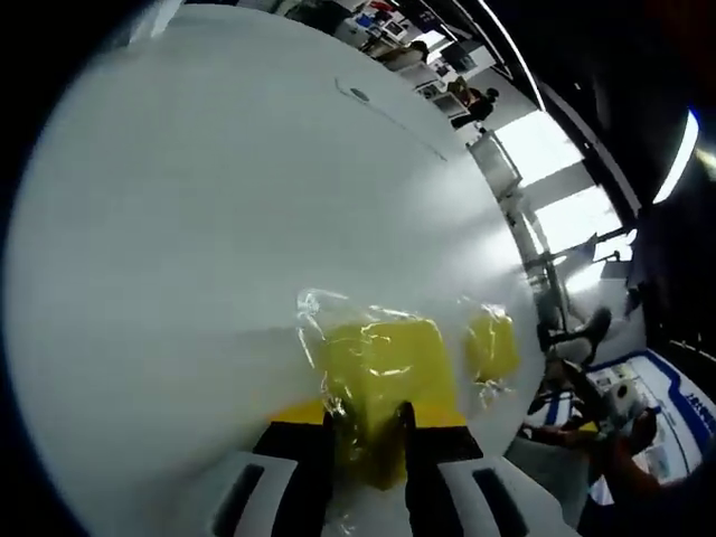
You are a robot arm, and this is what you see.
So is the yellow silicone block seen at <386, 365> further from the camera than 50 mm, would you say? yes
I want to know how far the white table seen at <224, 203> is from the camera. approximately 110 mm
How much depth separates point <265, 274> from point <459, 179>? approximately 307 mm
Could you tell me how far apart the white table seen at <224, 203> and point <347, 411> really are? approximately 128 mm
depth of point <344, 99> approximately 233 mm
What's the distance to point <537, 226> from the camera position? approximately 2660 mm
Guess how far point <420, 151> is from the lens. approximately 327 mm
